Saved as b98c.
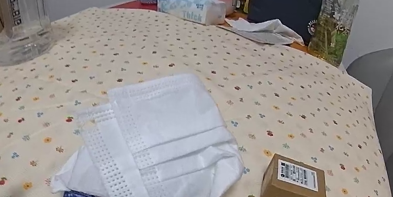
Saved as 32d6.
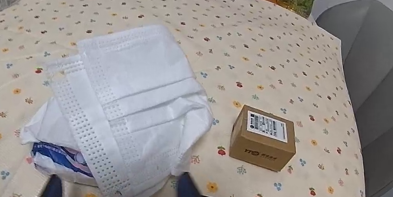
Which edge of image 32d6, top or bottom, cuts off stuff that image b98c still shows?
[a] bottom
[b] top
[b]
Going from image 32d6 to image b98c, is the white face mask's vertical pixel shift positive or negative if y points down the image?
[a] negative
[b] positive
[b]
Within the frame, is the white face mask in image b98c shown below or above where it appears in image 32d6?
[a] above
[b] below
[b]
